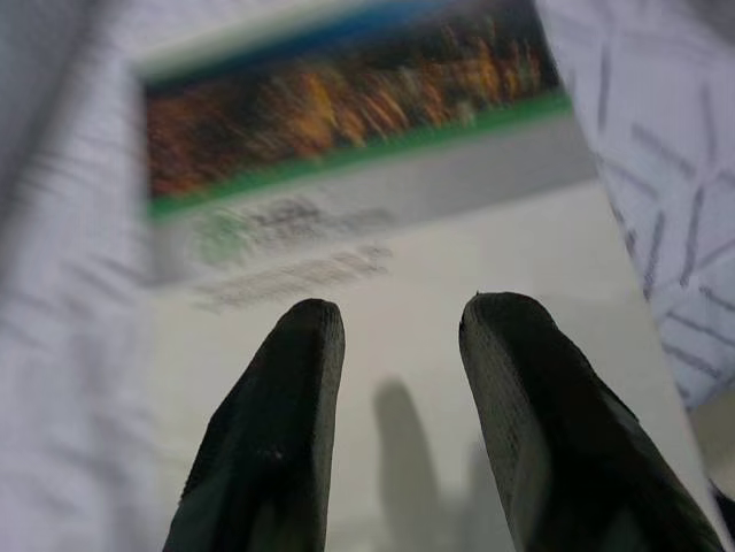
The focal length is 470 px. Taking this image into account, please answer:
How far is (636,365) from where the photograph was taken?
150 mm

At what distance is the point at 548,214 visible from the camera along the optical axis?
166 mm

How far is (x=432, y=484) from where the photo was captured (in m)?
0.15

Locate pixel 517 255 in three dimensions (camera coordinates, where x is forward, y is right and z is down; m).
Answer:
(0.164, 0.051, -0.007)

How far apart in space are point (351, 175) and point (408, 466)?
10.7 centimetres

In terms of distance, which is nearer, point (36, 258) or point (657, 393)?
point (657, 393)

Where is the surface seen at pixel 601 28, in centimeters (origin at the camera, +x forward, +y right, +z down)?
(18.0, 9.0, -9.7)

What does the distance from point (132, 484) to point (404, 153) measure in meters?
0.16

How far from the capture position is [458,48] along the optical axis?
18.6cm

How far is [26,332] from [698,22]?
28.9 cm

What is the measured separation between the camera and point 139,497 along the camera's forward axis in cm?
16.4

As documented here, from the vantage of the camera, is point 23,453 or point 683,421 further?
point 23,453

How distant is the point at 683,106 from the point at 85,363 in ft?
0.80

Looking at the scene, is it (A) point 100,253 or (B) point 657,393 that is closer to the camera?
(B) point 657,393

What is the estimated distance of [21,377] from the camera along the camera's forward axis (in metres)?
0.18

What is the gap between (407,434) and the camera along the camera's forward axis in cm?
15.5

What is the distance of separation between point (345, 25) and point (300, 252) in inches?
4.03

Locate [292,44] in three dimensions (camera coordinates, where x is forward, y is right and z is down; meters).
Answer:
(0.202, -0.034, -0.101)

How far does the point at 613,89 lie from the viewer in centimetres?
17.3

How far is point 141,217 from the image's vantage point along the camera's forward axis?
0.632 ft

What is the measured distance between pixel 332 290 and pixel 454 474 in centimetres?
7.5
